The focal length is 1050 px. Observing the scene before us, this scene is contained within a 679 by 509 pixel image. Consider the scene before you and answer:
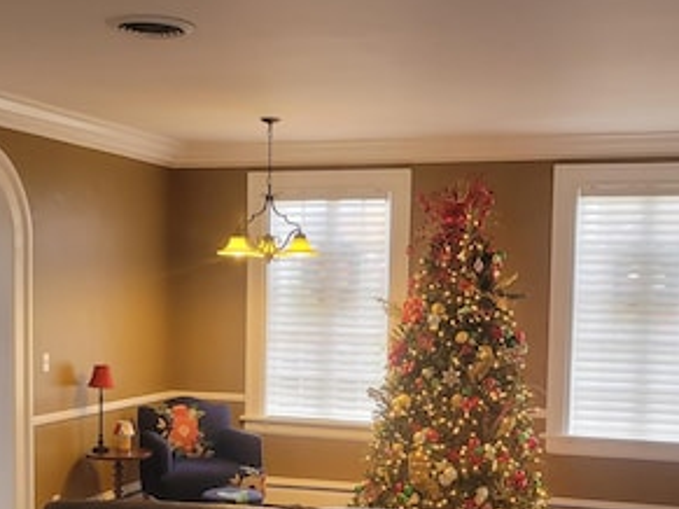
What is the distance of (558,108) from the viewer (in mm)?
6349

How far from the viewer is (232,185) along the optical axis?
26.7 ft

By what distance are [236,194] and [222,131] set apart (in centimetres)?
88

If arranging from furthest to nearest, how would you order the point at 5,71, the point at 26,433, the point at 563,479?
the point at 563,479
the point at 26,433
the point at 5,71

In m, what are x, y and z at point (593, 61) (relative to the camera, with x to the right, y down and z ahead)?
(1.17, -0.88, 5.10)

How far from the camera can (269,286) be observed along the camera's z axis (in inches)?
319

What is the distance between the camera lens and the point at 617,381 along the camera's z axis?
24.1ft

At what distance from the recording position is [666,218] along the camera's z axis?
7.30 m

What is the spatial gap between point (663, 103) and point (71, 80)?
10.8 feet

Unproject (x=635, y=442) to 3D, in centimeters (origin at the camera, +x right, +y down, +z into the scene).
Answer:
(202, 129, 725)

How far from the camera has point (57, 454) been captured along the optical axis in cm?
661

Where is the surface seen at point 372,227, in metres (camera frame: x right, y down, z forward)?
(0.23, -0.19, 7.83)

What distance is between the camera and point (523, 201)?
7.52 metres

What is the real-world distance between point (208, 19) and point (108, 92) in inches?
67.7

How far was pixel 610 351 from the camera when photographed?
7360mm

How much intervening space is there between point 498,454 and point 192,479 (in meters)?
2.12

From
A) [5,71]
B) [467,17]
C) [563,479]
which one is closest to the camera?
[467,17]

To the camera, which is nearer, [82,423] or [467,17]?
[467,17]

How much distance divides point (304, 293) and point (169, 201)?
129 centimetres

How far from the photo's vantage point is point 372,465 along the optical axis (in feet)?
19.3

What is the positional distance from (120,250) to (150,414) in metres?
1.22

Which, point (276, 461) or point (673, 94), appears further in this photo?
point (276, 461)

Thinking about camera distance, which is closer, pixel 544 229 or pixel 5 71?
pixel 5 71
